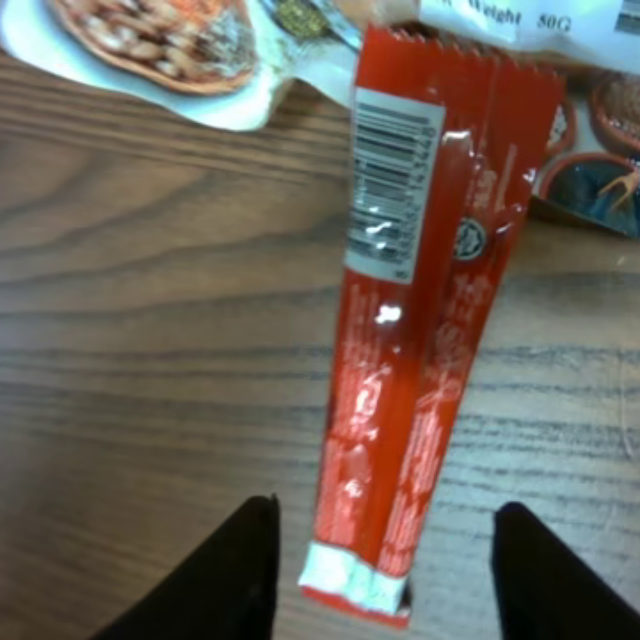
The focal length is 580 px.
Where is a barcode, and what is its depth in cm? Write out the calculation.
Pixel: (399, 123)
Opposite edges: (367, 274), (401, 98)
Apparent size = √((401 - 367)² + (274 - 98)²) = 179 px
Actual size ≈ 3.3 cm
Depth = focal length · actual size / apparent size = 580 · 3.3 / 179 = 10.7 cm
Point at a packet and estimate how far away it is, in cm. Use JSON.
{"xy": [454, 107], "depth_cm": 9.6}
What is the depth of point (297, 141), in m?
0.14
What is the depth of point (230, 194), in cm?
14.6
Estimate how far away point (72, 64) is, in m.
0.11
